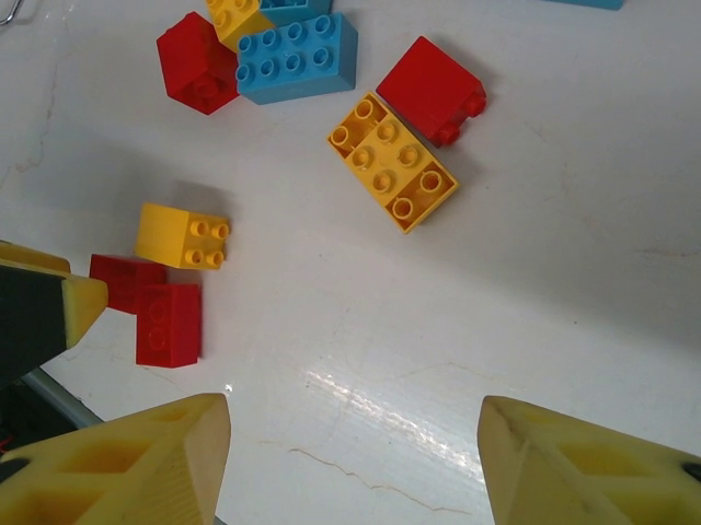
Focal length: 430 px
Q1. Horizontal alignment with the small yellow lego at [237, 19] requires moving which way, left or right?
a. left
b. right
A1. a

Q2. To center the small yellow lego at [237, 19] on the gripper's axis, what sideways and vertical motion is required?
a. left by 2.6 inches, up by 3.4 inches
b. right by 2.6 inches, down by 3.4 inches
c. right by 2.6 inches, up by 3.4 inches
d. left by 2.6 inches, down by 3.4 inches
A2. a

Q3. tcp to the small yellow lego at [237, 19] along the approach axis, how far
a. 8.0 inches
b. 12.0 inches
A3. a

